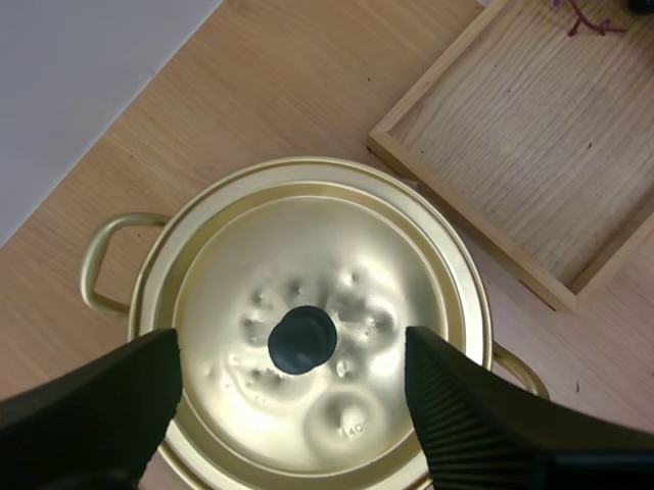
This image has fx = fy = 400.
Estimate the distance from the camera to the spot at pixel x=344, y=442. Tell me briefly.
Roughly 18.5 cm from the viewpoint.

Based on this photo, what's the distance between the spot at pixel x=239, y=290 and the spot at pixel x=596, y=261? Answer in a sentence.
The distance is about 20.9 cm.

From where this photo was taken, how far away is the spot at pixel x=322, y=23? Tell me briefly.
27.2 cm or so.

